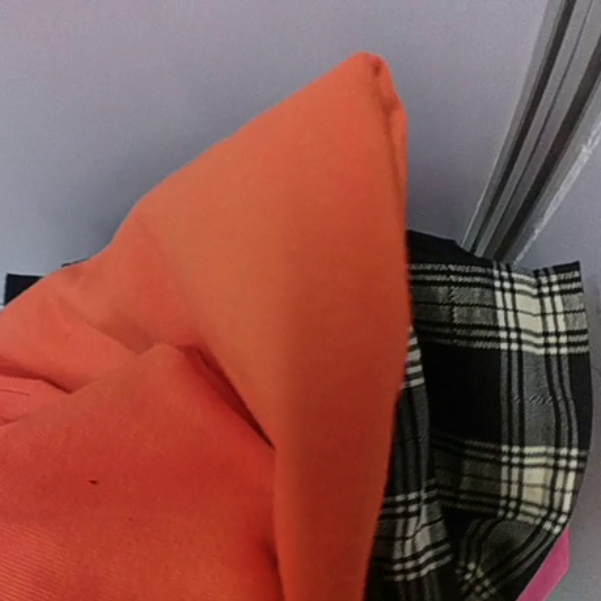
Q1. Suppose the robot wants the plaid shirt at <496, 419> to leave its view as fast as possible. Should it rotate the camera left or right?
A1. Left.

Q2. Because of the plaid shirt at <496, 419>, which side of the frame is the risky lane, right or left?
A2. Right.

Q3. Laying a cloth over one half of the frame, left or right, which half leaves the metal corner post at <562, 119> uncovered?
A3. Left.

